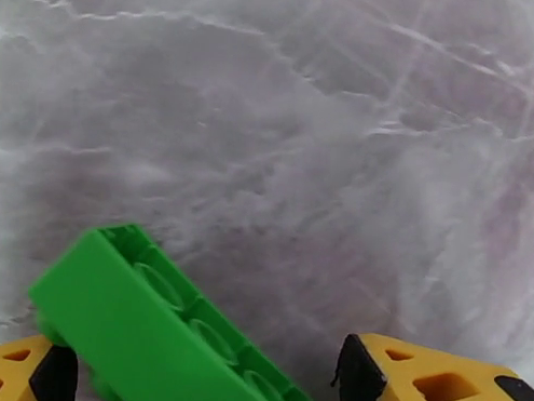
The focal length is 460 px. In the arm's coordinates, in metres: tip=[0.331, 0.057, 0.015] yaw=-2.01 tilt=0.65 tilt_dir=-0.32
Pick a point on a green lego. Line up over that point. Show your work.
Green lego: at (158, 345)
Where the gripper would land: (213, 359)
Error right in the image ≈ -0.008 m
Error up in the image ≈ 0.010 m
Image right, in the arm's axes = (cos(yaw), sin(yaw)) = (cos(-2.01), sin(-2.01)) = (-0.425, -0.905)
Image up, in the arm's axes = (-sin(yaw), cos(yaw)) = (0.905, -0.425)
Move = error right · image right + error up · image up = -0.008 · (-0.425, -0.905) + 0.010 · (0.905, -0.425) = (0.012, 0.003) m
Target = tip + move = (0.331, 0.057) + (0.012, 0.003) = (0.343, 0.060) m
Length of the move = √(0.012² + 0.003²) = 0.012 m
Already lined up (within 0.02 m)? 0.012 < 0.02, so yes
